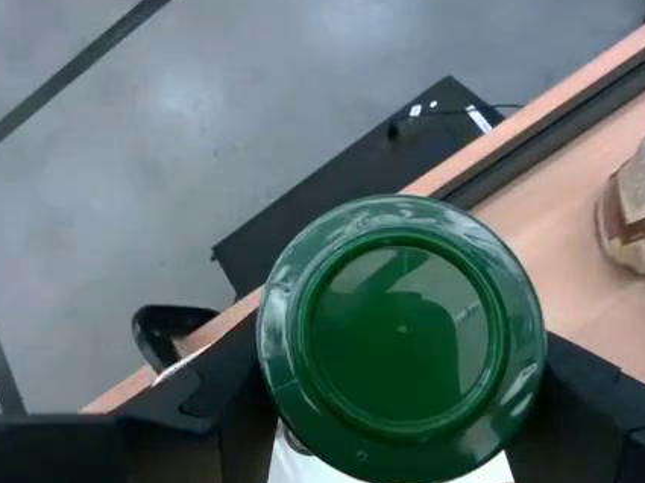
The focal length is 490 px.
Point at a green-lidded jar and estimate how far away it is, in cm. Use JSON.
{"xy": [402, 333], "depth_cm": 7.0}
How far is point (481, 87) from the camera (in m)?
1.211
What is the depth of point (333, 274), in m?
0.073
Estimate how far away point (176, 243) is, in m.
1.370
